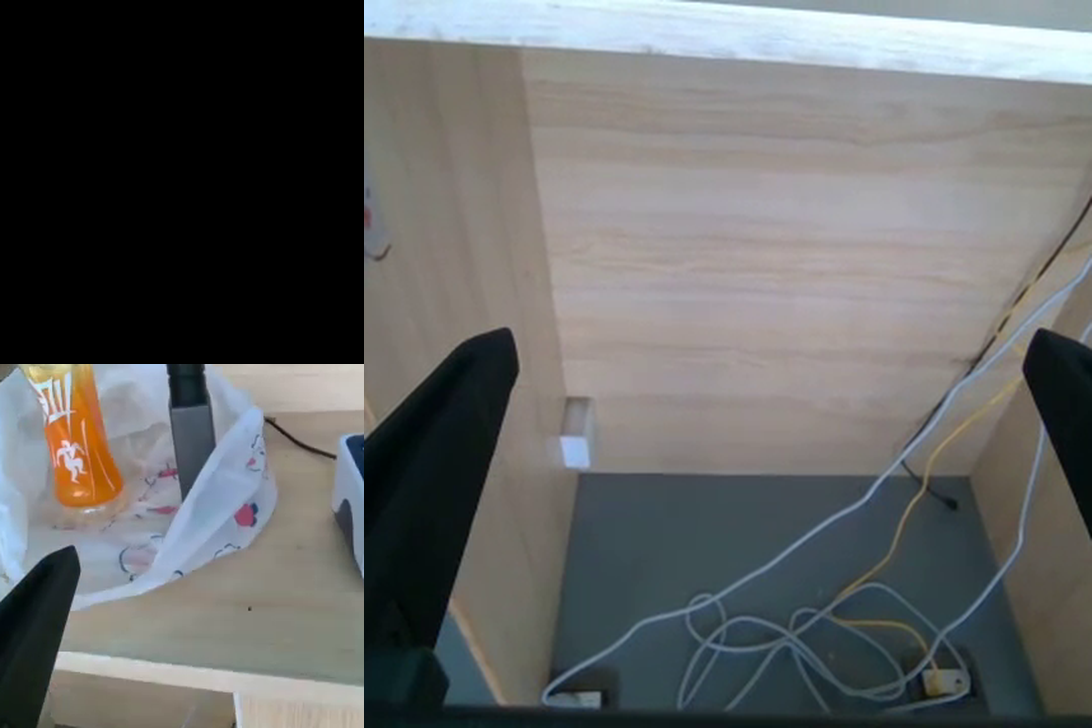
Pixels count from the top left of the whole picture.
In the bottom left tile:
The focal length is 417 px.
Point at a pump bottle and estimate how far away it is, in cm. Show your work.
Position in the image: (191, 410)
Endpoints: (170, 425), (211, 420)
Apparent size = √((211 − 170)² + (425 − 420)²) = 41 px
Actual size ≈ 3.5 cm
Depth = focal length × actual size ÷ apparent size = 417 × 3.5 ÷ 41 = 35.6 cm
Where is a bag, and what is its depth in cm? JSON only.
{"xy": [174, 537], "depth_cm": 30.8}
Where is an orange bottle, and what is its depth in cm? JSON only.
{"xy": [66, 429], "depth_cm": 36.8}
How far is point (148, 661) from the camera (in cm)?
27.2
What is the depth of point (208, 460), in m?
0.372
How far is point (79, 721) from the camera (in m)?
1.314
